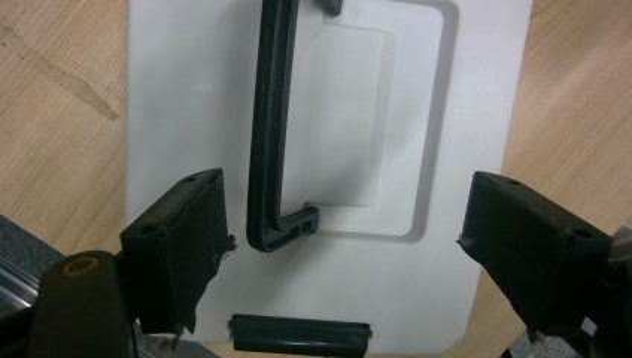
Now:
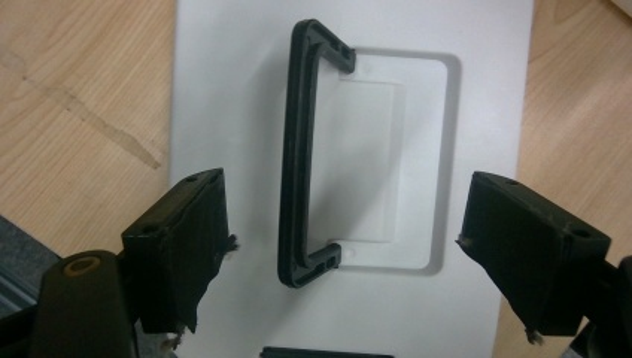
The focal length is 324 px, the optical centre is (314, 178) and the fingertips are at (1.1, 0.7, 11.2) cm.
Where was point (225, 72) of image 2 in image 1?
[190, 7]
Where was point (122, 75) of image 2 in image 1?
[69, 6]
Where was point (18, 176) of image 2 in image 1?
out of view
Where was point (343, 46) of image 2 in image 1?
out of view
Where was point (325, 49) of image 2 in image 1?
out of view
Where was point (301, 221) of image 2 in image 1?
[275, 181]
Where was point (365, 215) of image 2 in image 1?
[346, 178]
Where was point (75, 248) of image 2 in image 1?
[21, 206]
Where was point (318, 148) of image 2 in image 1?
[294, 102]
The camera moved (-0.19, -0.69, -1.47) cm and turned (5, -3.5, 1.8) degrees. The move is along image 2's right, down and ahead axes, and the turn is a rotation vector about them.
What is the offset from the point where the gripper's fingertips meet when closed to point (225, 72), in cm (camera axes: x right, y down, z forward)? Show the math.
Match in image 1: (190, 7)
Lens distortion: small
Without the rotation = (190, 7) rotated by (-5, 3.5, -1.8) degrees = (212, 48)
Disparity in y = 48 - 72 = -24 px
Pixels from centre = 48 - 178 = -130 px
Depth = (focal length * move down - pixels from centre * move ahead) / disparity = (324 * (-0.69) - (-130) * (-1.47)) / (-24) = (-223.56 - 191.1) / (-24) = -414.66 / (-24) = 17.3 cm
Right of the camera = (x - centre x) * depth / focal length = (225 - 314) * 17.3 / 324 = -4.8 cm
Down from the camera = (y - centre y) * depth / focal length = (72 - 178) * 17.3 / 324 = -5.7 cm
Offset = (right, down, depth) - fingertips = (-4.8, -5.7, 17.3) - (1.1, 0.7, 11.2) = (-5.9, -6.4, 6.1) cm
Between the fingers? no
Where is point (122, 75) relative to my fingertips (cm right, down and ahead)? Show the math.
Match in image 1: (69, 6)
Lens distortion: small
Without the rotation = (69, 6) rotated by (-5, 3.5, -1.8) degrees = (103, 54)
Disparity in y = 54 - 75 = -21 px
Pixels from centre = 54 - 178 = -124 px
Depth = (focal length * move down - pixels from centre * move ahead) / disparity = (324 * (-0.69) - (-124) * (-1.47)) / (-21) = (-223.56 - 182.28) / (-21) = -405.84 / (-21) = 19.3 cm
Right of the camera = (x - centre x) * depth / focal length = (122 - 314) * 19.3 / 324 = -11.4 cm
Down from the camera = (y - centre y) * depth / focal length = (75 - 178) * 19.3 / 324 = -6.1 cm
Offset = (right, down, depth) - fingertips = (-11.4, -6.1, 19.3) - (1.1, 0.7, 11.2) = (-12.5, -6.8, 8.1) cm
Between the fingers? no
